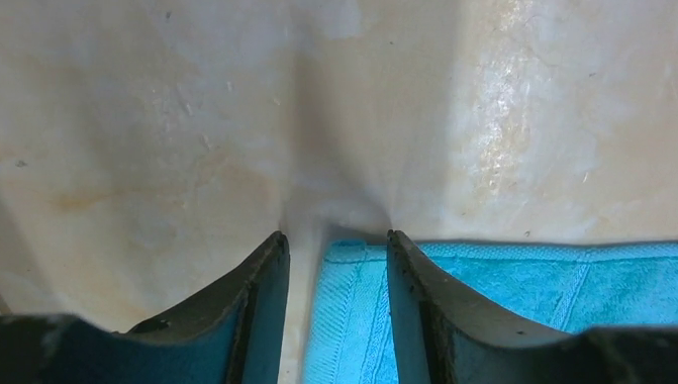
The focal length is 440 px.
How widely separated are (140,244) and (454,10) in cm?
12.3

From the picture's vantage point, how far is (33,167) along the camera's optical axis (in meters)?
0.133

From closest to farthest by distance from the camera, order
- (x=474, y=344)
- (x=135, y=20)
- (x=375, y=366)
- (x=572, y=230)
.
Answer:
(x=474, y=344)
(x=135, y=20)
(x=572, y=230)
(x=375, y=366)

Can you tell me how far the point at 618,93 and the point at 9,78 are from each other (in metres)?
0.176

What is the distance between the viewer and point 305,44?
0.119m

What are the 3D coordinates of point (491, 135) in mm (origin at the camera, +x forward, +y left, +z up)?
(135, -47, 17)

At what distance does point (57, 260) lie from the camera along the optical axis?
15.0 centimetres

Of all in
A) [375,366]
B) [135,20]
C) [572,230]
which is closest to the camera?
[135,20]

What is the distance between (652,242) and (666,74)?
0.065 m

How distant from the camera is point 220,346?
6.3 centimetres

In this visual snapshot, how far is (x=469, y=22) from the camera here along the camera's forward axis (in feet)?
0.386

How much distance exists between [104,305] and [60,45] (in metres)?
0.094

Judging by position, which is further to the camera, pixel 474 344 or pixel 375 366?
pixel 375 366

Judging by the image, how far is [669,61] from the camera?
12.5cm

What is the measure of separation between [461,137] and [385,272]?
55mm

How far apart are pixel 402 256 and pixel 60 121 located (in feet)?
0.349

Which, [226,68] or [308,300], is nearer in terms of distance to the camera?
[226,68]

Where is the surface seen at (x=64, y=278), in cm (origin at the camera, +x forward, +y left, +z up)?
(15.4, 9.8, -3.1)

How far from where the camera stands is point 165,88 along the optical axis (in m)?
0.123

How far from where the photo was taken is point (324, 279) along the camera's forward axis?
158mm

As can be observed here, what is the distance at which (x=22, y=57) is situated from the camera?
117mm

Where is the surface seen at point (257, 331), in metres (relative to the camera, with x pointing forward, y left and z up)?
(0.085, 0.016, -0.027)

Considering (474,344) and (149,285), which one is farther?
(149,285)
